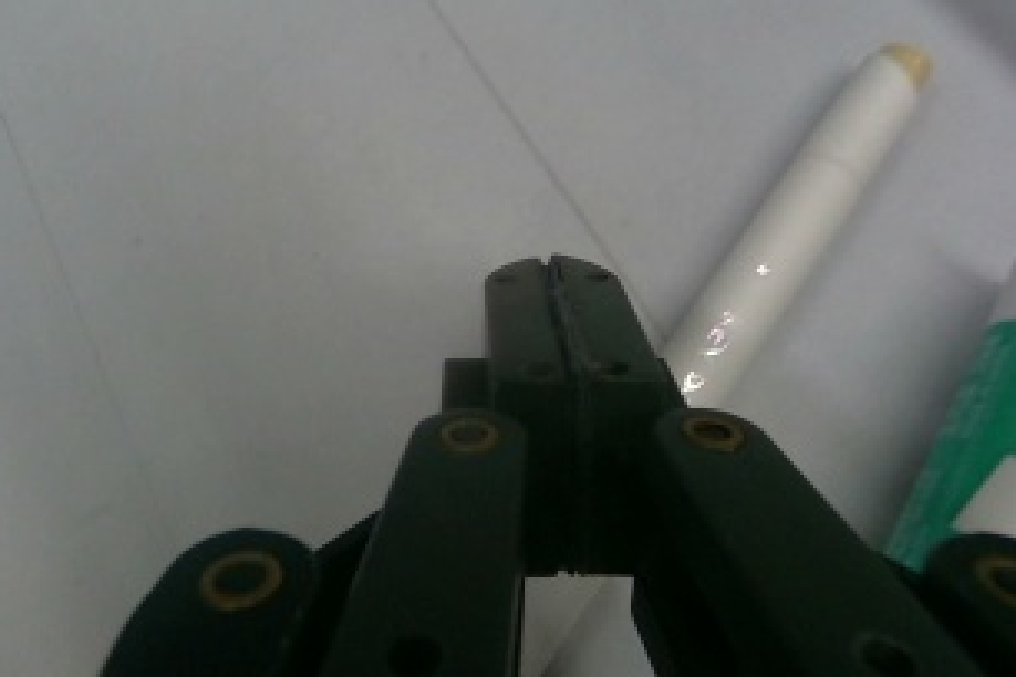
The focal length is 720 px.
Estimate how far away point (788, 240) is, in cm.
12.3
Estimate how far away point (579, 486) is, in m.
0.077
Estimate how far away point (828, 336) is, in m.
0.125
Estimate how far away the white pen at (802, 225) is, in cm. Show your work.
True size ≈ 1.3 cm
Opposite edges: (764, 199), (827, 242)
Apparent size = √((827 - 764)² + (242 - 199)²) = 76 px
Depth = focal length · true size / apparent size = 720 · 1.3 / 76 = 12.3 cm
